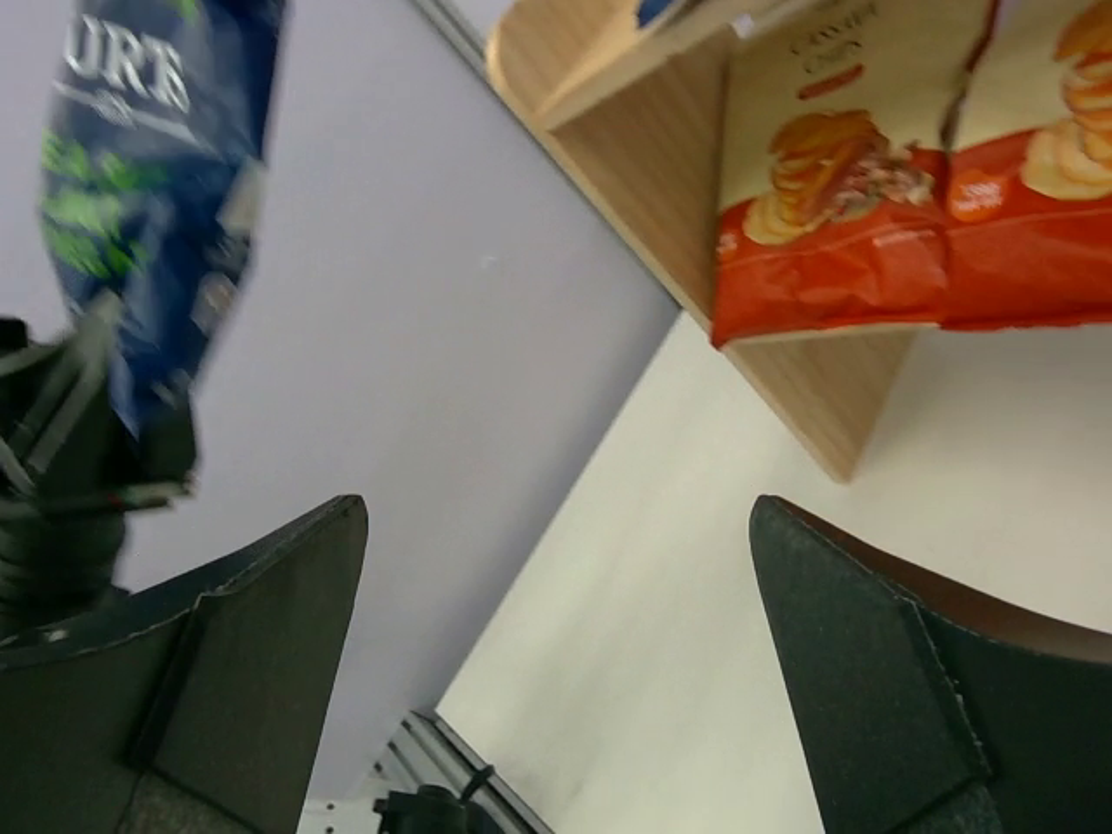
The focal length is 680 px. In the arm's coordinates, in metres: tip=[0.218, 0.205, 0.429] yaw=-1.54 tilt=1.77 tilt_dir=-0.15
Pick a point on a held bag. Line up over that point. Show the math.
Held bag: at (157, 209)
Spot straight below the gripper: below the image
Offset right in the image: about -0.077 m
Offset up in the image: about 0.113 m
Image right, in the arm's axes = (cos(yaw), sin(yaw)) = (cos(-1.54), sin(-1.54)) = (0.031, -1.000)
Image up, in the arm's axes = (-sin(yaw), cos(yaw)) = (1.000, 0.031)
Move = offset right * image right + offset up * image up = -0.077 * (0.031, -1.000) + 0.113 * (1.000, 0.031) = (0.111, 0.081) m
New position = tip + move = (0.218, 0.205) + (0.111, 0.081) = (0.329, 0.286) m
Length of the move = sqrt(0.111^2 + 0.081^2) = 0.137 m
Lined up to begin with (within 0.02 m)? 0.137 >= 0.02, so no
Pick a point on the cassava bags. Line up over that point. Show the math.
Cassava bags: at (836, 193)
Spot straight below the gripper: below the image
Offset right in the image: about 0.117 m
Offset up in the image: about 0.322 m
Image right, in the arm's axes = (cos(yaw), sin(yaw)) = (cos(-1.54), sin(-1.54)) = (0.031, -1.000)
Image up, in the arm's axes = (-sin(yaw), cos(yaw)) = (1.000, 0.031)
Move = offset right * image right + offset up * image up = 0.117 * (0.031, -1.000) + 0.322 * (1.000, 0.031) = (0.326, -0.107) m
New position = tip + move = (0.218, 0.205) + (0.326, -0.107) = (0.544, 0.098) m
Length of the move = sqrt(0.326^2 + (-0.107)^2) = 0.343 m
Lined up to begin with (within 0.02 m)? 0.343 >= 0.02, so no
